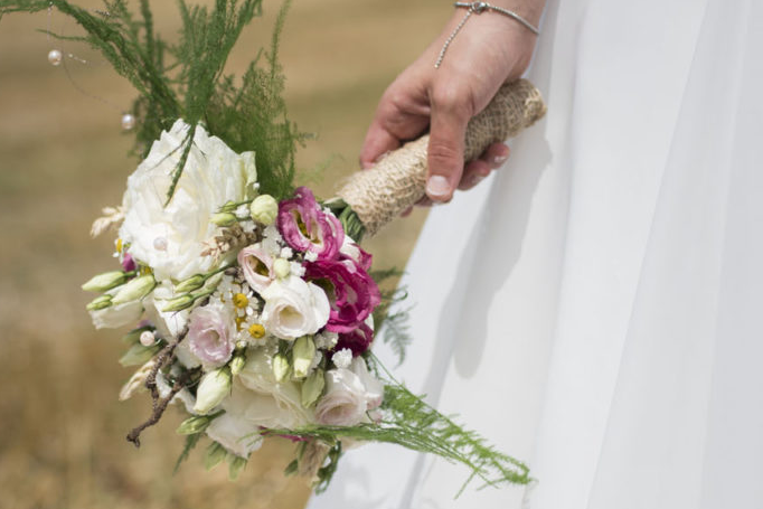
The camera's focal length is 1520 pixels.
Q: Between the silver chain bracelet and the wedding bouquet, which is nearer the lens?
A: The wedding bouquet.
